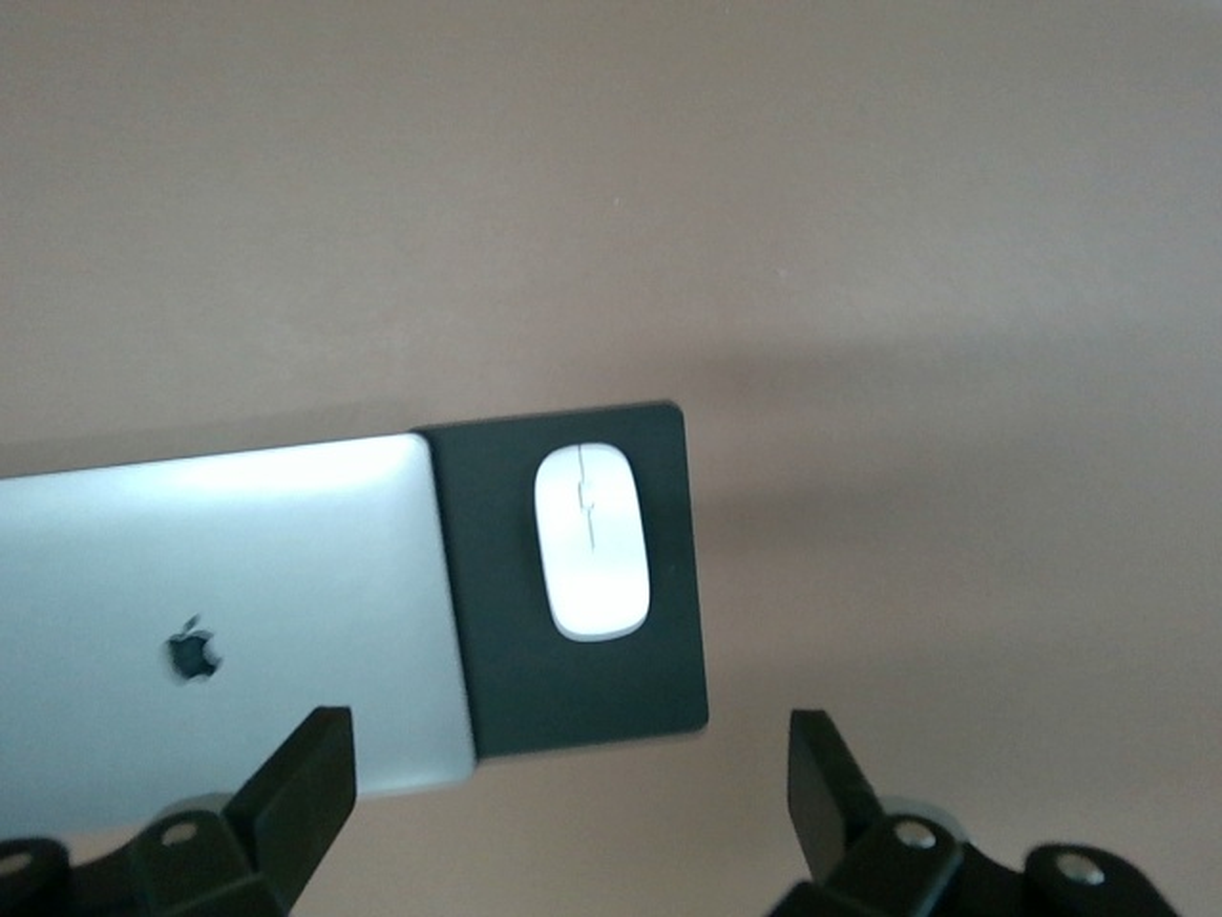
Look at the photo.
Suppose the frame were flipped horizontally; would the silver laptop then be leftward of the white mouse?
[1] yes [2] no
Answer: 2
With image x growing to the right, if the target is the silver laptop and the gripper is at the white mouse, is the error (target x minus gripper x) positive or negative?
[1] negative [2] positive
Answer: 1
